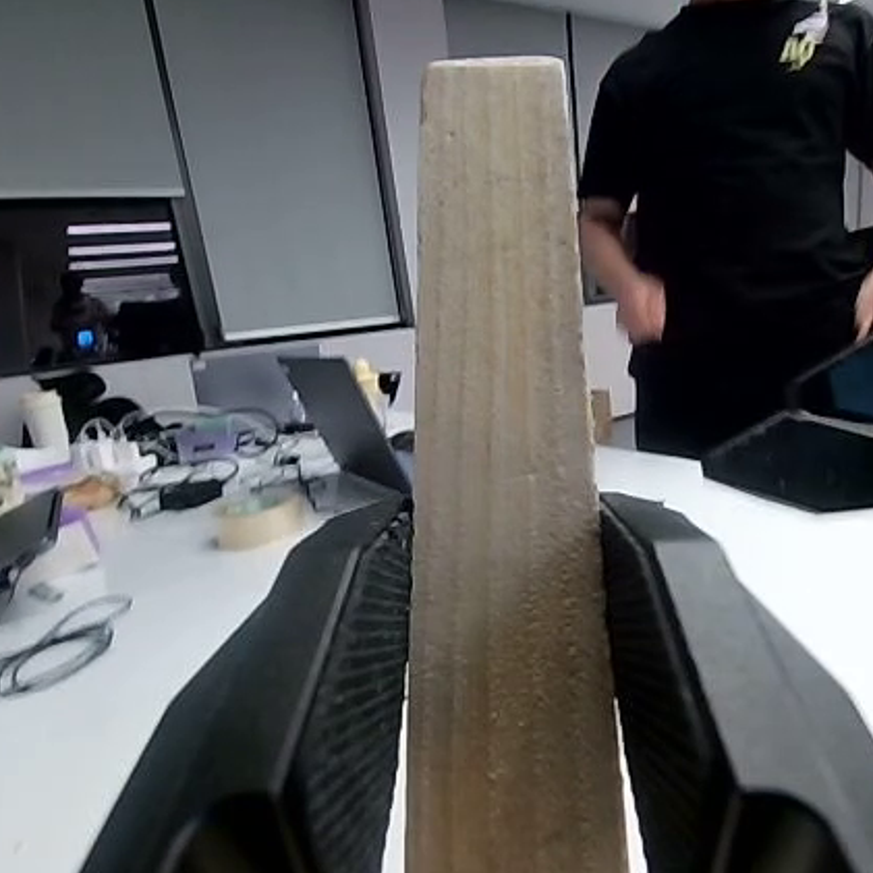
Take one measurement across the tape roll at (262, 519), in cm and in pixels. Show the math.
Real size ≈ 10.7 cm
Edges: (218, 522), (303, 522)
Size in the image = 303 - 218 = 85 px
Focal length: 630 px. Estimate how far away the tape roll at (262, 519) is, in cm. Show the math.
Distance = focal length * real size / size in the image = 630 * 10.7 / 85 = 79.3 cm
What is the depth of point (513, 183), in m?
0.11
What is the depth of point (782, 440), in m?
0.14
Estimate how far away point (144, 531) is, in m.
0.94
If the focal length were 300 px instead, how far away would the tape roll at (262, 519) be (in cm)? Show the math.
Distance = focal length * real size / size in the image = 300 * 10.7 / 85 = 37.8 cm
